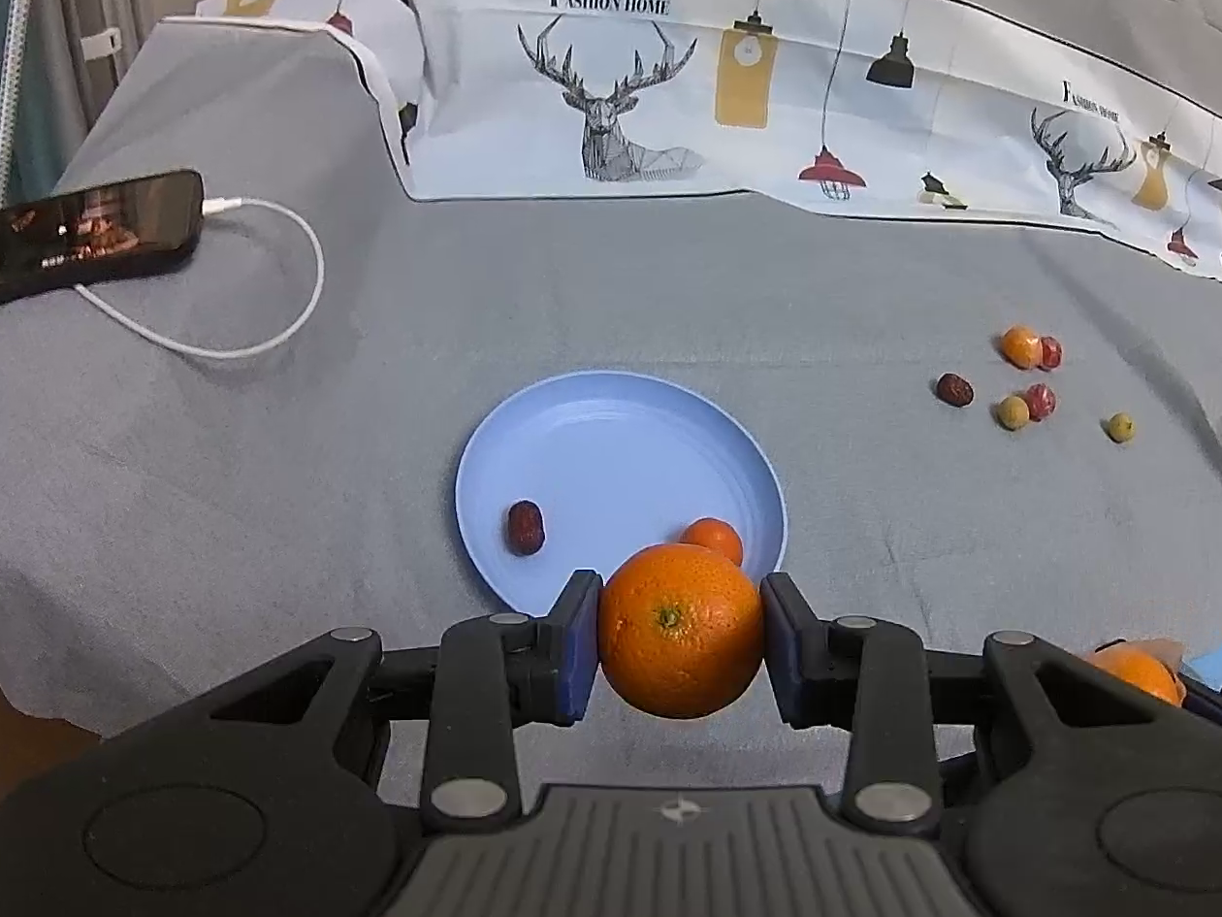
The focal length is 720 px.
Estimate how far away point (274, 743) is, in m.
0.062
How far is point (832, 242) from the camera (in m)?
0.670
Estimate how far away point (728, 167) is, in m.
0.707
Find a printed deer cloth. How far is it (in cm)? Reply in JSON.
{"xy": [805, 97], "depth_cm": 73.1}
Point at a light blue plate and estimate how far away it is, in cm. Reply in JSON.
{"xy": [611, 446], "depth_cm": 45.7}
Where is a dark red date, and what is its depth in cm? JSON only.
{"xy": [526, 526], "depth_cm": 39.2}
